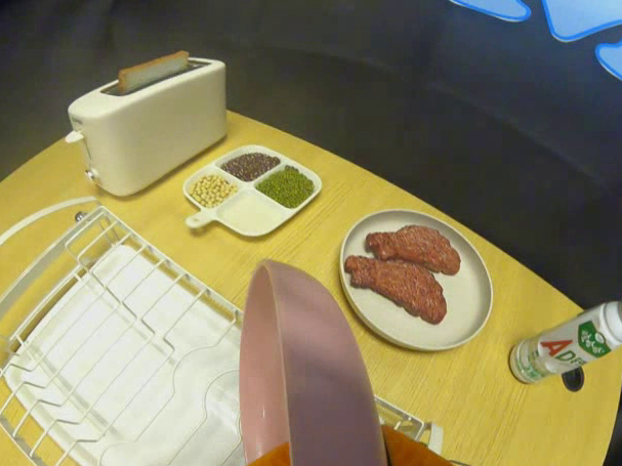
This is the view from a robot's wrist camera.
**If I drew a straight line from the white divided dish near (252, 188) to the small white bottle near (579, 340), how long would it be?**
43.9cm

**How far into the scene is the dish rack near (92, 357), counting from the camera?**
27.5cm

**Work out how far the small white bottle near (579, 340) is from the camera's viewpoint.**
23.0cm

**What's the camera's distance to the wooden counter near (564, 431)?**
25.7cm

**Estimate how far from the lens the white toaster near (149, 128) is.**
37.7cm

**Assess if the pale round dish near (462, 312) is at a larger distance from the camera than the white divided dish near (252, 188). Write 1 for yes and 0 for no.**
0

